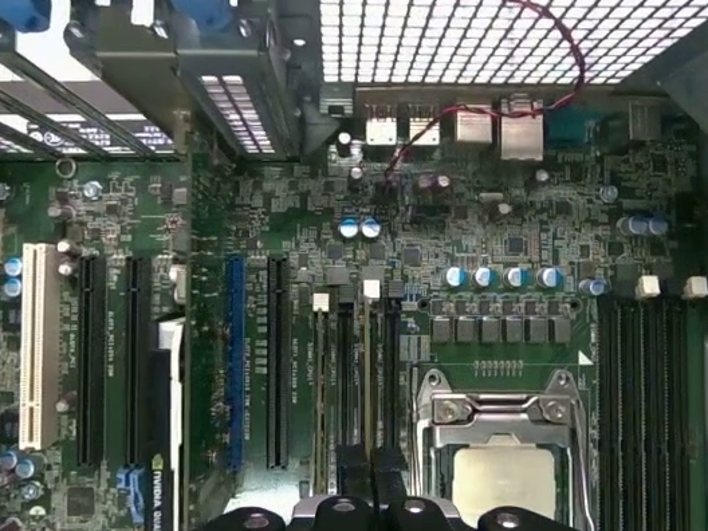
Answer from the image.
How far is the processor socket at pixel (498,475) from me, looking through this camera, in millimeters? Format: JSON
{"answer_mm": 226}
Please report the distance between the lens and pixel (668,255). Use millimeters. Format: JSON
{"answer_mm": 239}
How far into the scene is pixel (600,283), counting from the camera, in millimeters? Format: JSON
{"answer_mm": 229}
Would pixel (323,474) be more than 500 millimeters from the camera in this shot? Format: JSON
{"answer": false}
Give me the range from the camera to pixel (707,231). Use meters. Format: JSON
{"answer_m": 0.236}
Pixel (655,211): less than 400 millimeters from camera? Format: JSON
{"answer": true}
